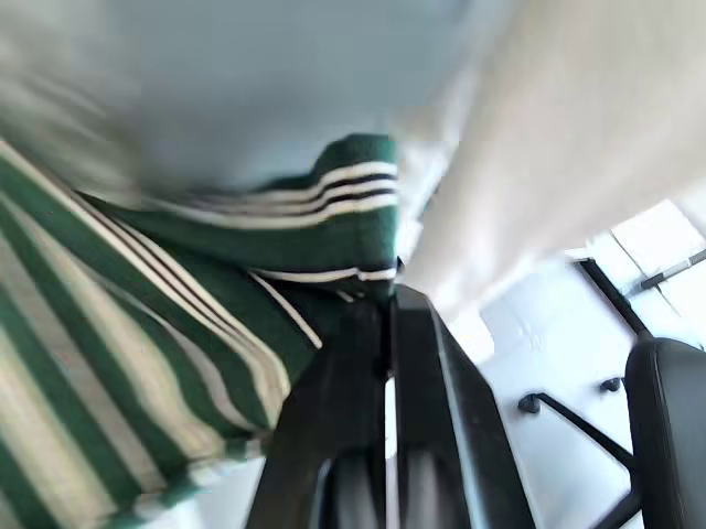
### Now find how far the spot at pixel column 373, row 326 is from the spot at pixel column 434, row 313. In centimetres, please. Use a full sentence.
The vector from the spot at pixel column 434, row 313 to the spot at pixel column 373, row 326 has a length of 1.4 centimetres.

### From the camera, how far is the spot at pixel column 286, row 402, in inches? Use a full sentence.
The spot at pixel column 286, row 402 sits 2.4 inches from the camera.

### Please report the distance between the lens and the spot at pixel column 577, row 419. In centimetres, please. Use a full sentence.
The distance between the lens and the spot at pixel column 577, row 419 is 84.3 centimetres.

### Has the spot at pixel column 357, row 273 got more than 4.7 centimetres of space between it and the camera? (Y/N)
Y

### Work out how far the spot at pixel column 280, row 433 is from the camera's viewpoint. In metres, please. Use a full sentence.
The spot at pixel column 280, row 433 has a depth from the camera of 0.058 metres.

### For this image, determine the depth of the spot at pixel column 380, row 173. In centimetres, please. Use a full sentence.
The spot at pixel column 380, row 173 lies at roughly 7.8 centimetres from the camera.

